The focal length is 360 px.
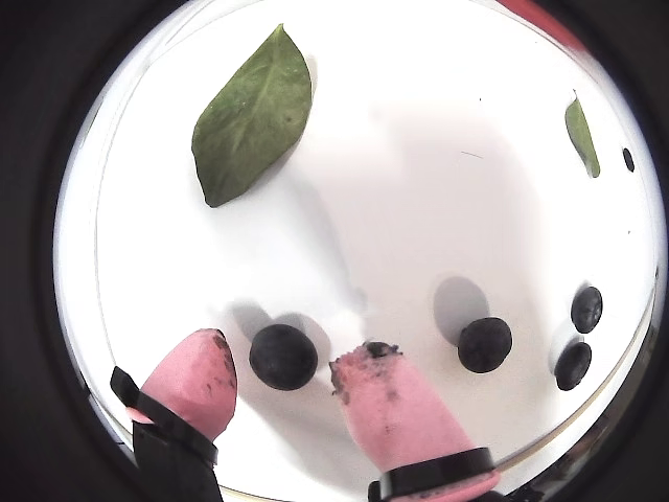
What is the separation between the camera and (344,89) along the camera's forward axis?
12.5 centimetres

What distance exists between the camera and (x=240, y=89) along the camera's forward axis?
119 millimetres

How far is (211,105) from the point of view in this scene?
119mm

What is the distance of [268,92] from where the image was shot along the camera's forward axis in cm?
11.8

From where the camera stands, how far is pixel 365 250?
0.405 ft

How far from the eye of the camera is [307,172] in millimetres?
123

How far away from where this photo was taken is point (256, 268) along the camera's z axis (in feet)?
0.404
